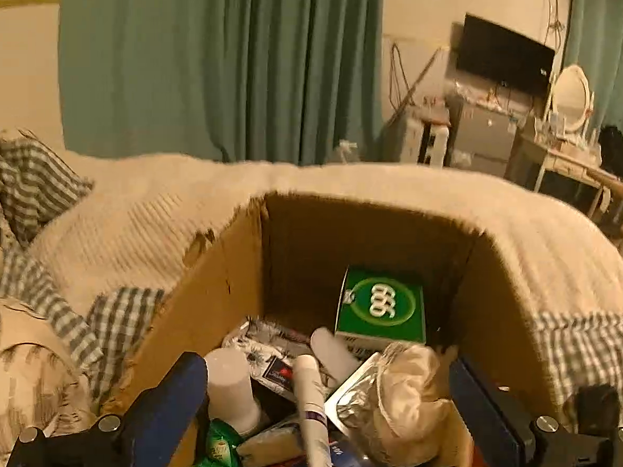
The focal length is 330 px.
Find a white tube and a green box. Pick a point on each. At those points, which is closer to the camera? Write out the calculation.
White tube: at (308, 390), depth ~ 20.8 cm
Green box: at (382, 309), depth ~ 27.5 cm
Depths: 20.8 < 27.5
Answer: white tube
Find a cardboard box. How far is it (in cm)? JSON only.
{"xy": [279, 261], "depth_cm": 33.1}
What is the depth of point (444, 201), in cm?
46.4
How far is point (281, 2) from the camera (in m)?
1.593
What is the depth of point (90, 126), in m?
0.730
